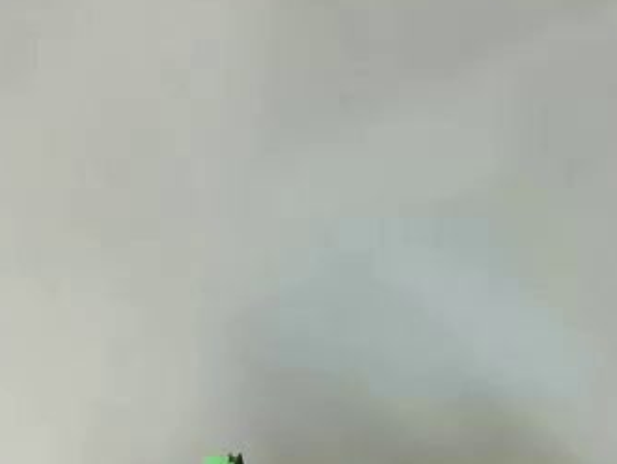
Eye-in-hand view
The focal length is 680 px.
(1) Can you estimate how far the spot at pixel 448,107 is from the spot at pixel 522,107?
1. 5.3 in
2. 2.5 in
3. 1.2 in
4. 11.2 in
Solution: 3.
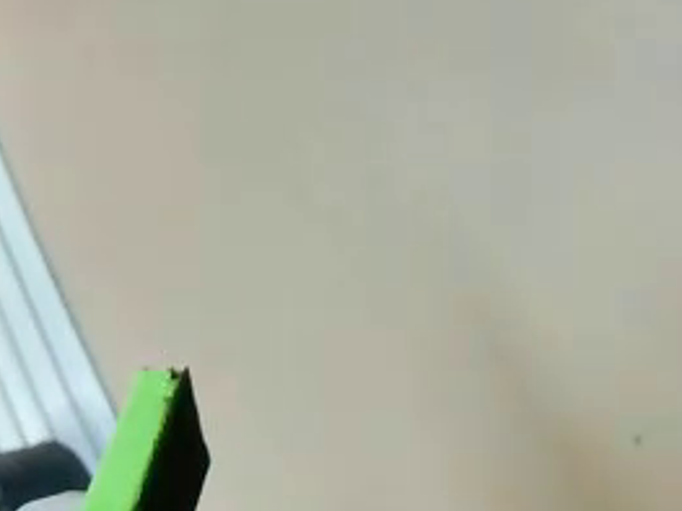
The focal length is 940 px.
(2) Can you estimate how far the spot at pixel 628,488 is from the spot at pixel 164,110?
1. 1.7 in
2. 5.0 in
3. 8.7 in
4. 2.9 in
Solution: 3.
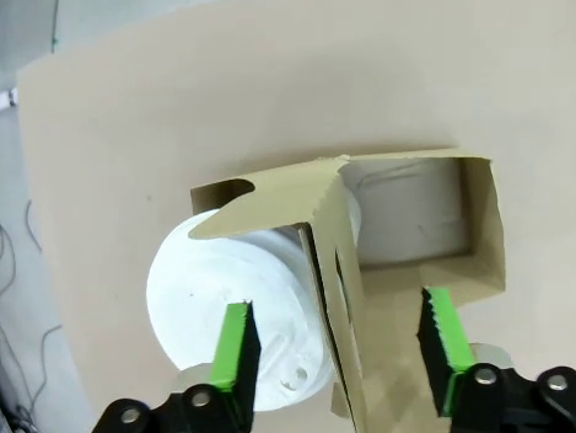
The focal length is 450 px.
(3) Can you estimate how far the spot at pixel 350,102 is from the spot at pixel 300,386?
1. 8.7 in
2. 4.1 in
Solution: 1.
